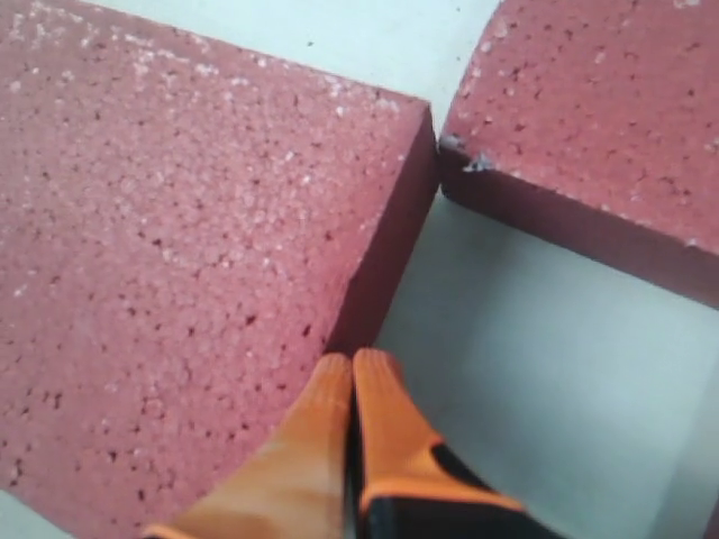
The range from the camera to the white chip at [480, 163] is 0.142 metres.
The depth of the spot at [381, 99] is 0.130 metres.
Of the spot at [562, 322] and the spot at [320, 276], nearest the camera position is the spot at [320, 276].
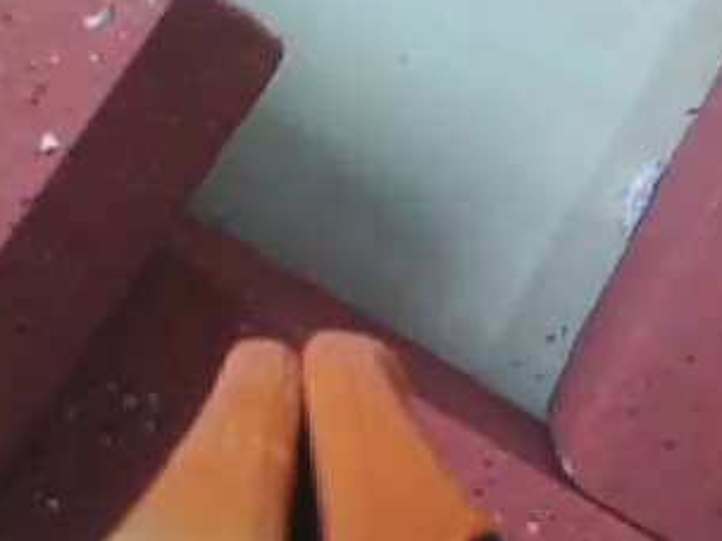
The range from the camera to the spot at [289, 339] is 0.219 metres.
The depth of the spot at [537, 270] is 0.260 metres.
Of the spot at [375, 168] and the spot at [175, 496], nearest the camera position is the spot at [175, 496].
